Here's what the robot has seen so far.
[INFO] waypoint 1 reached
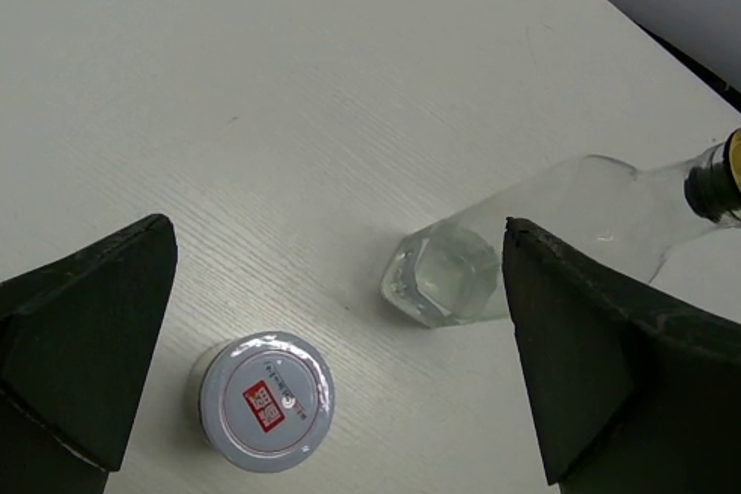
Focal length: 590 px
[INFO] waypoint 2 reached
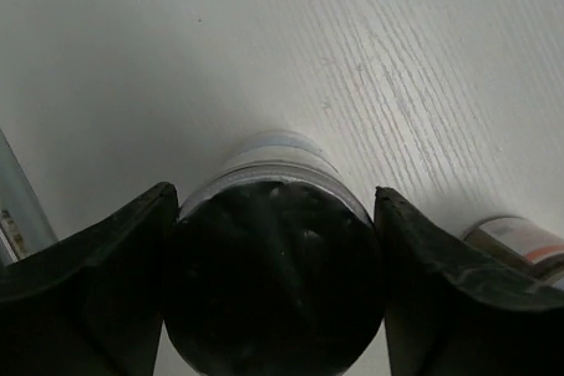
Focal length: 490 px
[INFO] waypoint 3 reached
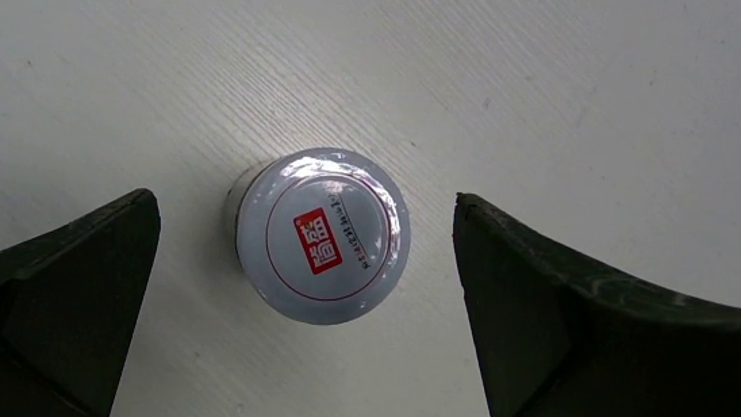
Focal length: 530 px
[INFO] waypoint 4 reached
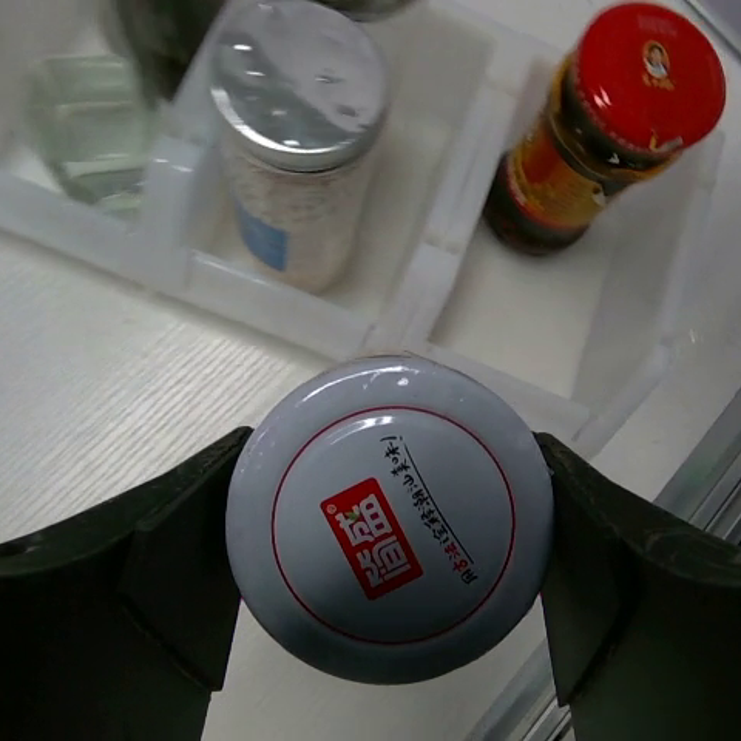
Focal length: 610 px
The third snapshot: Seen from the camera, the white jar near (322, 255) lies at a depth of 17.9 centimeters.
